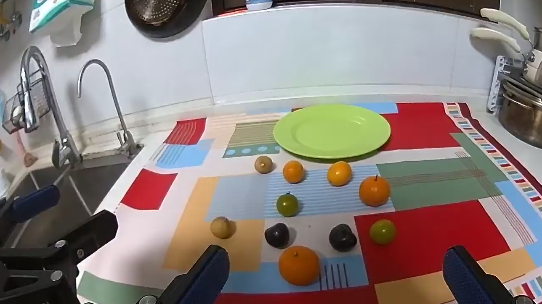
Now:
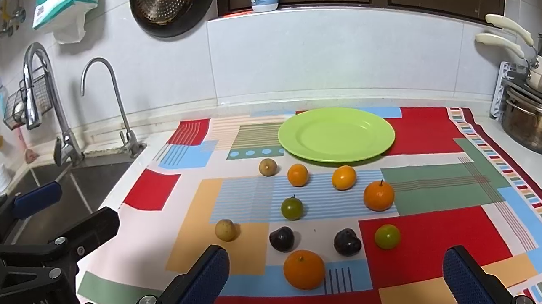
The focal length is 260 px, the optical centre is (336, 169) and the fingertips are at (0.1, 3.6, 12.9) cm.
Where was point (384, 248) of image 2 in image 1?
[379, 243]
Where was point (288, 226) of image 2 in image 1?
[283, 223]
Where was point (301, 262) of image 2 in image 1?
[296, 258]
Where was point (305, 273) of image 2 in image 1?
[300, 269]
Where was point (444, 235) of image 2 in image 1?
[440, 230]
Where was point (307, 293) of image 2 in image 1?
[303, 289]
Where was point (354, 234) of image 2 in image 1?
[349, 229]
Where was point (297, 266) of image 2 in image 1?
[292, 262]
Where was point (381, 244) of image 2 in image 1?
[377, 239]
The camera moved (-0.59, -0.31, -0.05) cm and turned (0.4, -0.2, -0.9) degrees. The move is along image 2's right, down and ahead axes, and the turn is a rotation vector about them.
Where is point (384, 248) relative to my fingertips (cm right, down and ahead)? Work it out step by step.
Match in image 1: (379, 243)
Lens distortion: small
Corrected for the turn = (379, 243) rotated by (-0.4, 0.2, 0.9) degrees = (379, 246)
Parallax in x = 379 - 384 = -5 px, too small to triangulate
Estimated depth ~ 27.8 cm
Right of the camera ~ 5.4 cm
Down from the camera ~ 8.8 cm
Offset = (right, down, depth) - fingertips = (5.4, 8.8, 27.8) - (0.1, 3.6, 12.9) = (5.3, 5.2, 14.9) cm
Between the fingers? no
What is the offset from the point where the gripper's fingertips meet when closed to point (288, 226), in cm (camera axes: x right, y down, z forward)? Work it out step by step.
Match in image 1: (283, 223)
Lens distortion: small
Corrected for the turn = (283, 223) rotated by (-0.4, 0.2, 0.9) degrees = (283, 224)
Parallax in x = 283 - 288 = -5 px, too small to triangulate
Estimated depth ~ 28.3 cm
Right of the camera ~ -5.4 cm
Down from the camera ~ 6.4 cm
Offset = (right, down, depth) - fingertips = (-5.4, 6.4, 28.3) - (0.1, 3.6, 12.9) = (-5.5, 2.8, 15.4) cm
Between the fingers? no
